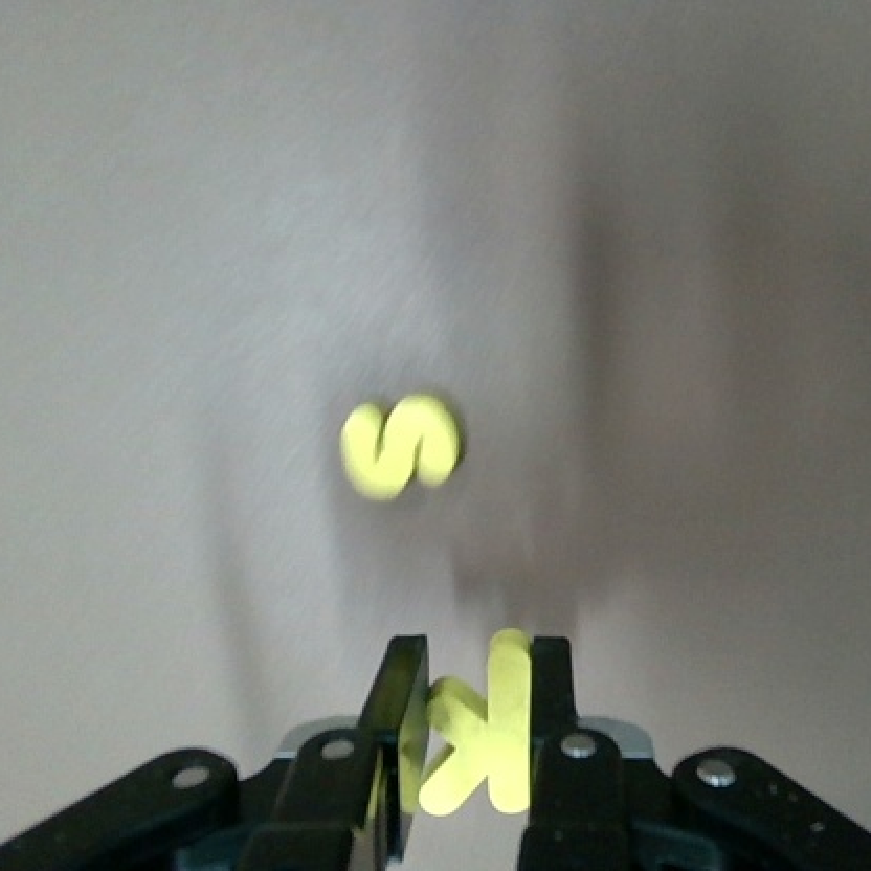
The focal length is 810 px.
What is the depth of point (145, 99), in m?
0.177
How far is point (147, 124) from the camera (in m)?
0.178
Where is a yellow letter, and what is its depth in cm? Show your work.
Pixel: (417, 440)
Endpoints: (344, 458), (460, 436)
Size in pixels = √((460 − 344)² + (458 − 436)²) = 118 px
Real size ≈ 2.6 cm
Depth = focal length × real size ÷ size in pixels = 810 × 2.6 ÷ 118 = 17.8 cm
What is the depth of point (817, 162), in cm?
17.7
